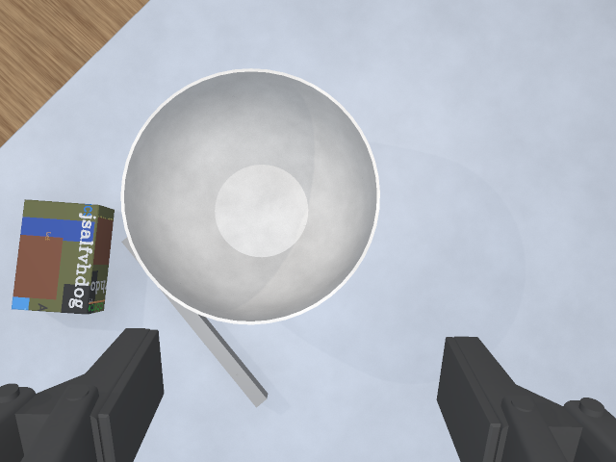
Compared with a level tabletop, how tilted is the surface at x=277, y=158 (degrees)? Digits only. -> 39
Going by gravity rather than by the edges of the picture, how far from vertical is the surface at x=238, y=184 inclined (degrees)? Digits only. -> 90
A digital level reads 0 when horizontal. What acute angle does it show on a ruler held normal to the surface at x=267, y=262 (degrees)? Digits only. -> 51
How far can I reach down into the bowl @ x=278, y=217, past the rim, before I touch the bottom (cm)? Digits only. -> 10
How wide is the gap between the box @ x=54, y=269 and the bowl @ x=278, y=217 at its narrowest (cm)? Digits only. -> 5
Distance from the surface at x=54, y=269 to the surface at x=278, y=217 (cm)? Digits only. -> 20
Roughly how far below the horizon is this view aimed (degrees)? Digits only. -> 85
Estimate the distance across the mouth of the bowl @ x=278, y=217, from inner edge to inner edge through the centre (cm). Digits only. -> 18
